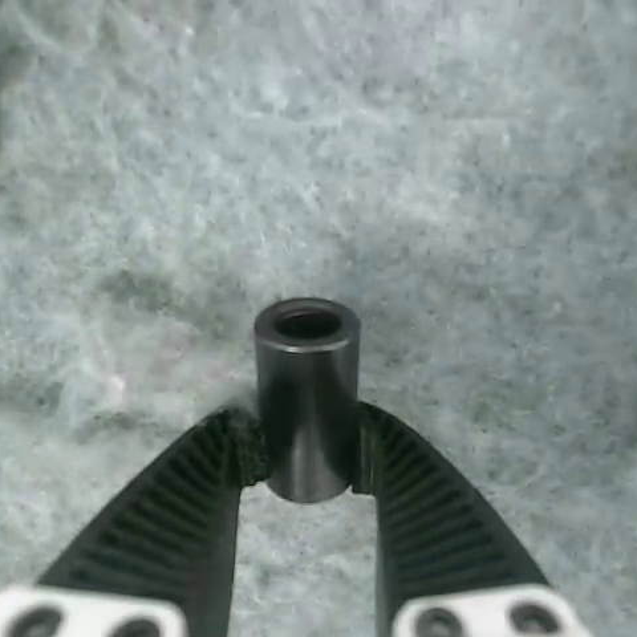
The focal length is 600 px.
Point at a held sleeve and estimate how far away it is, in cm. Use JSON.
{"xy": [307, 386], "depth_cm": 10.4}
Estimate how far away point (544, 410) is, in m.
0.134
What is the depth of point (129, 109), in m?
0.125
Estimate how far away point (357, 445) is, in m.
0.119
